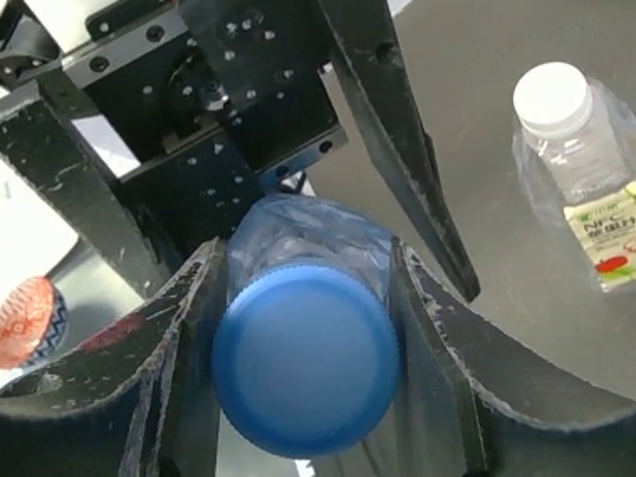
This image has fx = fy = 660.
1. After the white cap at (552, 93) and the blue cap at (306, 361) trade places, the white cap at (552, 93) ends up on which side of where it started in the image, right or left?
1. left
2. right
1
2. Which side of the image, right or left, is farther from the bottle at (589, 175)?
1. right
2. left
2
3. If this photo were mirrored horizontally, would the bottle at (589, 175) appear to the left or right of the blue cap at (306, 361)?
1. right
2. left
2
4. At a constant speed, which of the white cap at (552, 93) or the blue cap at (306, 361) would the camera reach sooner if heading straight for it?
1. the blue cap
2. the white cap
1
